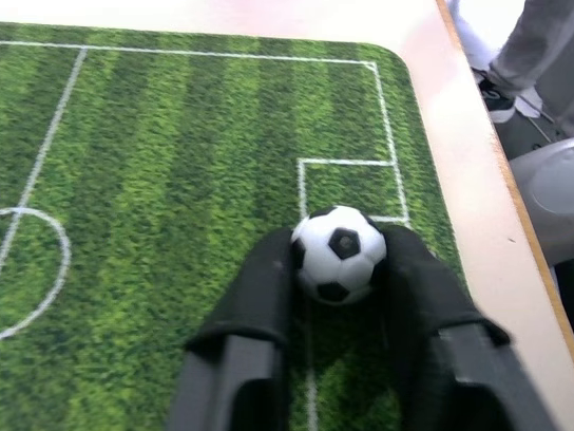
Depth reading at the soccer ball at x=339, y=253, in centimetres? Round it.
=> The image puts the soccer ball at x=339, y=253 at a depth of 8 cm.
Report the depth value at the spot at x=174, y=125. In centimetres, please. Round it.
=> The distance between the lens and the spot at x=174, y=125 is 14 cm.
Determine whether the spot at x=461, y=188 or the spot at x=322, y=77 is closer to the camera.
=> Checking the spot at x=461, y=188 against the spot at x=322, y=77, the one with less depth is the spot at x=461, y=188.
